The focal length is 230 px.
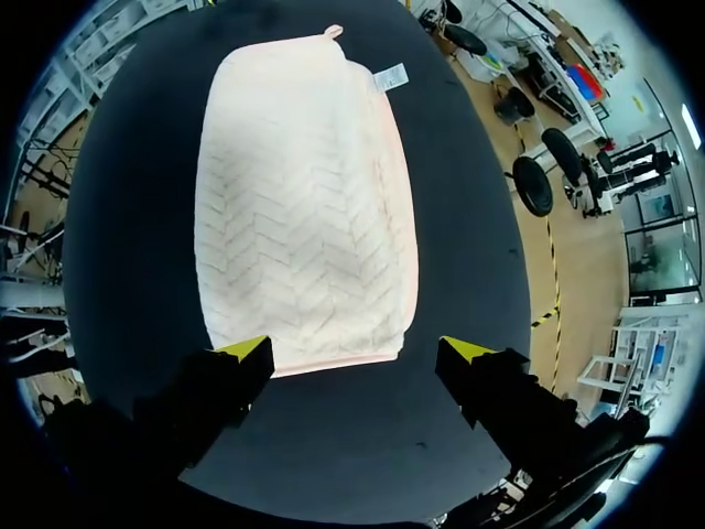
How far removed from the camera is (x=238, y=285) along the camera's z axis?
0.513 ft

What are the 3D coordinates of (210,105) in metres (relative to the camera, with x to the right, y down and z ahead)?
(-0.157, -0.166, 0.169)

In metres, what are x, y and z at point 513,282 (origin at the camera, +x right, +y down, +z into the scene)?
(0.203, 0.029, 0.252)

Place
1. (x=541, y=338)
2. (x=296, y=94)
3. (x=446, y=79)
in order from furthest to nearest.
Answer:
(x=541, y=338)
(x=446, y=79)
(x=296, y=94)

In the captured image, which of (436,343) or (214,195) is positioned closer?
(214,195)

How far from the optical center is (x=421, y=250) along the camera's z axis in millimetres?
227

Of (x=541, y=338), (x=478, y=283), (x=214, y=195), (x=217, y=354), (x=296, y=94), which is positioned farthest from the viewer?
(x=541, y=338)

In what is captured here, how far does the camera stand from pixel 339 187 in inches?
7.36

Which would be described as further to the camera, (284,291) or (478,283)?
(478,283)

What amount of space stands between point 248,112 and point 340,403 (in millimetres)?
299

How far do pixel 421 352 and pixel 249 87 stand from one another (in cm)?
33.1

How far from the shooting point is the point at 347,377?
20.0 cm

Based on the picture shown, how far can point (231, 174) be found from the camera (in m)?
0.168

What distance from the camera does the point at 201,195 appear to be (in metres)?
0.164

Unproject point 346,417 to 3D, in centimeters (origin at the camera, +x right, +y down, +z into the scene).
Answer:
(-1.1, 15.7, 19.6)

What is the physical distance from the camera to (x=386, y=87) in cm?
20.4

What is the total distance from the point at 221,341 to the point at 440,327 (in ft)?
0.665

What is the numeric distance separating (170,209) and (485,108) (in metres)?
2.008

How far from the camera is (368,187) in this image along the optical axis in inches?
7.80

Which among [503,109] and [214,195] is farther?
[503,109]

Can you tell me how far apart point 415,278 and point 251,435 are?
24.1cm

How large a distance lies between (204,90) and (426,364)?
43.0cm

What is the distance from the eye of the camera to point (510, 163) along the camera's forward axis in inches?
50.99
